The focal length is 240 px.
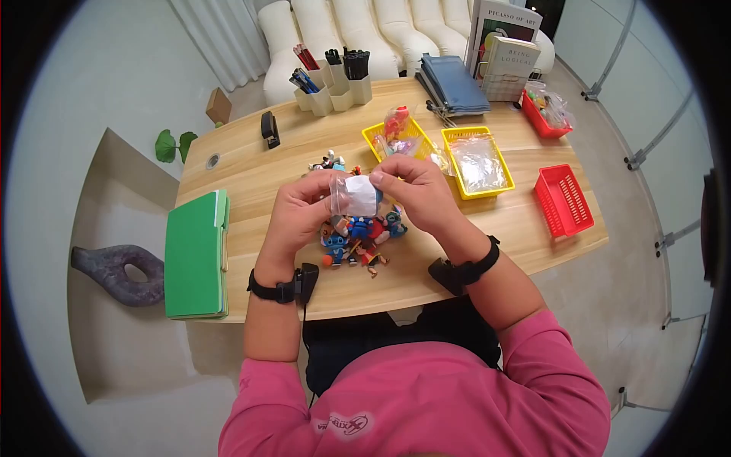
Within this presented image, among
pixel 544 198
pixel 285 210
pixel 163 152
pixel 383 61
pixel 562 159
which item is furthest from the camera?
pixel 383 61

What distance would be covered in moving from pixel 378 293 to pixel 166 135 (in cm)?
137.8

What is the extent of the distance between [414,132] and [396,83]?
0.237 meters

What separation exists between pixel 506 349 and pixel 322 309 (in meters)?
0.333

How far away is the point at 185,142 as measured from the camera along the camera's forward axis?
0.910m

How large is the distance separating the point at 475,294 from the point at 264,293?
333mm

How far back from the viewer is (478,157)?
0.401 meters

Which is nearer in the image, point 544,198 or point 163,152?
point 544,198

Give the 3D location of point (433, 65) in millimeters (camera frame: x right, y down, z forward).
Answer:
(195, -450, 511)

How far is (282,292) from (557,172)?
24.51 inches

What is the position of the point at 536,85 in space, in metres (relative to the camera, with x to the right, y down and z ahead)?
(0.491, -0.403, 0.432)

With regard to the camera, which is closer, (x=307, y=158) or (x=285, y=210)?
(x=285, y=210)

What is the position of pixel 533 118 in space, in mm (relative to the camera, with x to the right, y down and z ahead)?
(468, -301, 462)

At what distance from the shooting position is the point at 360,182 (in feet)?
0.992

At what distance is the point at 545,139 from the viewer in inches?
18.31

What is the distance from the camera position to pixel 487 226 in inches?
16.81

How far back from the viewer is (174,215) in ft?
1.622

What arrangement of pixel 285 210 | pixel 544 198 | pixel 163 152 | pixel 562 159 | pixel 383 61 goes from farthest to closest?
1. pixel 383 61
2. pixel 163 152
3. pixel 562 159
4. pixel 544 198
5. pixel 285 210

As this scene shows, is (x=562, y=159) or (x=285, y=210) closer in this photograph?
(x=285, y=210)

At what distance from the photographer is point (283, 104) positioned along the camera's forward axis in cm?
58.5

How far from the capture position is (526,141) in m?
0.470

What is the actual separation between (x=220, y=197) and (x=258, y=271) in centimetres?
28.4

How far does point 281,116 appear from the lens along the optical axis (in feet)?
1.888
